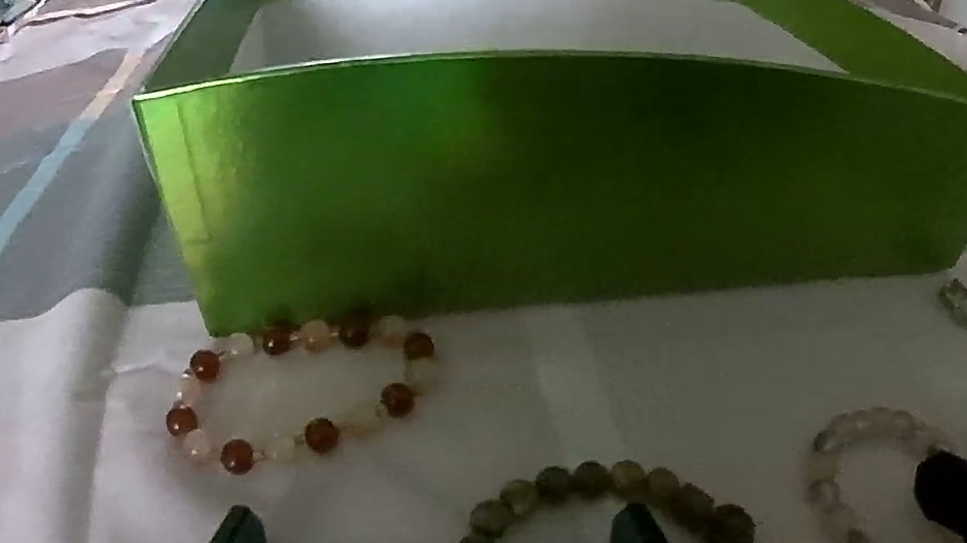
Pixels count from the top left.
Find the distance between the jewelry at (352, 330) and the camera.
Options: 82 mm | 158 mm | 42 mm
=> 158 mm
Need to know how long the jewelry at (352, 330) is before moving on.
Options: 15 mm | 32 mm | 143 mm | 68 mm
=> 68 mm
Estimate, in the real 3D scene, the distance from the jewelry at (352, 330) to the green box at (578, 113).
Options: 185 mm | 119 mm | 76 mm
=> 76 mm
